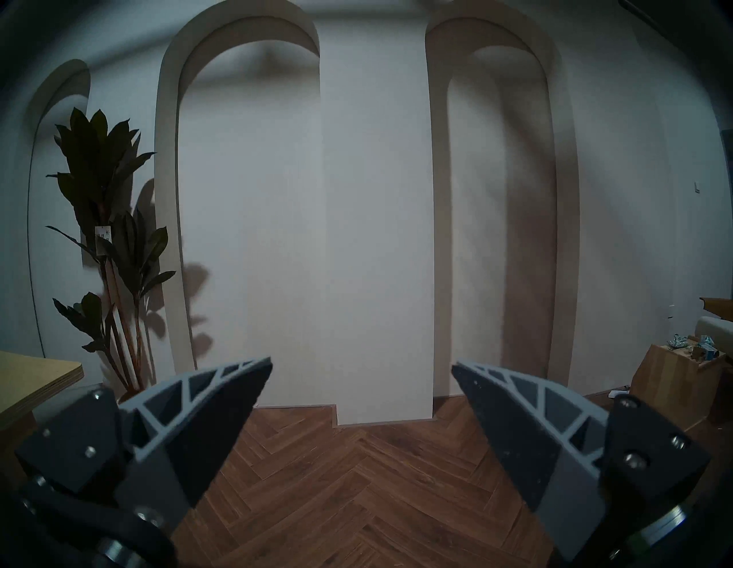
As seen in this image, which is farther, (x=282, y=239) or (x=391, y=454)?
(x=282, y=239)

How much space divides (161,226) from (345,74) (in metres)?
1.109

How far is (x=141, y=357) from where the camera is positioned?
126.1 centimetres

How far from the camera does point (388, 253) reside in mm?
1267

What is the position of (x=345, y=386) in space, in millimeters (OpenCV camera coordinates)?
(-82, 498, 1341)

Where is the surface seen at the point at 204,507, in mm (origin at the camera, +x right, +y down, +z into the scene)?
(-567, 799, 839)

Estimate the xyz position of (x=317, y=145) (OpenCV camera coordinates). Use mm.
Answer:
(-228, -699, 1357)

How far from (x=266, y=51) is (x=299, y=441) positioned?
196.3 centimetres

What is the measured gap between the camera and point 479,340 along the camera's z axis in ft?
5.051

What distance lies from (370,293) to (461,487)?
85.1 centimetres

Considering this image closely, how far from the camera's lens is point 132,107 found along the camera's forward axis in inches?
43.31

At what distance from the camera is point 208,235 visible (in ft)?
4.592

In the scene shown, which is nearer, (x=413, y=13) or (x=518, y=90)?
(x=413, y=13)

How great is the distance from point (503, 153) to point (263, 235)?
1.353 m

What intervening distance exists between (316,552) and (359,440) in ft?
1.832

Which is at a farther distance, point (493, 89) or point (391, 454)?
point (493, 89)

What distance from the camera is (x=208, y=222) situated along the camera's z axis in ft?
4.561

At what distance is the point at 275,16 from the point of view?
4.054 ft

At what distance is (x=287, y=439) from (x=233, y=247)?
98.5 centimetres

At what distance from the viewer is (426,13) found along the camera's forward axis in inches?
44.10

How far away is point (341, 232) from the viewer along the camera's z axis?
4.091 feet
